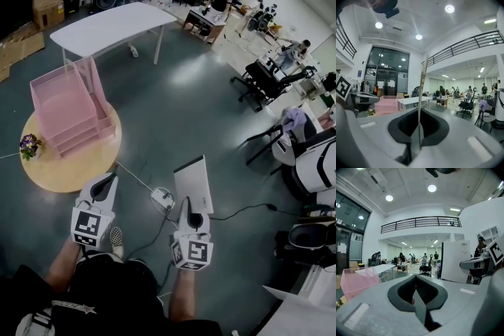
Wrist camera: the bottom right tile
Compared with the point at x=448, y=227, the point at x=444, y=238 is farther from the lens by 4.4 feet.
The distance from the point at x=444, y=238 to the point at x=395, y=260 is 18.0 feet.
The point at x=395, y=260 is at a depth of 17.2 feet.
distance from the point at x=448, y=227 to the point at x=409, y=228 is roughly 8.0 feet
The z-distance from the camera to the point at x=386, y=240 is 13.3 feet.
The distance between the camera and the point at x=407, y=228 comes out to 9.6 feet.
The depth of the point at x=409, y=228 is 9.6 feet.
